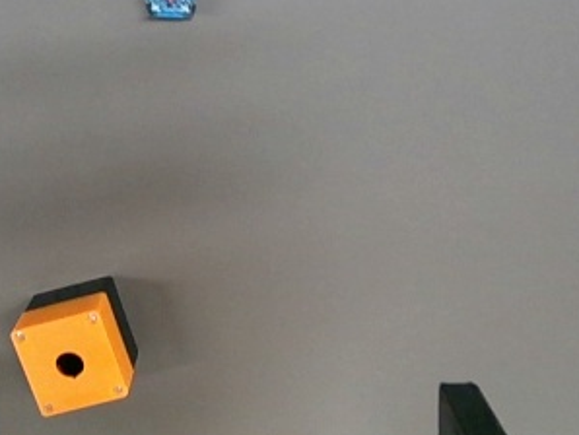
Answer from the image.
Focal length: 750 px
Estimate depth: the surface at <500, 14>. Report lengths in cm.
approximately 57 cm

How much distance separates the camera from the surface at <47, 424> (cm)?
approximately 68 cm

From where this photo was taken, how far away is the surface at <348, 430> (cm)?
approximately 70 cm

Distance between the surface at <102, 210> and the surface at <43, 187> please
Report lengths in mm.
approximately 50 mm

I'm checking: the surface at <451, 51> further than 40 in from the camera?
nope

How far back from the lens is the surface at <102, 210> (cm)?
approximately 61 cm

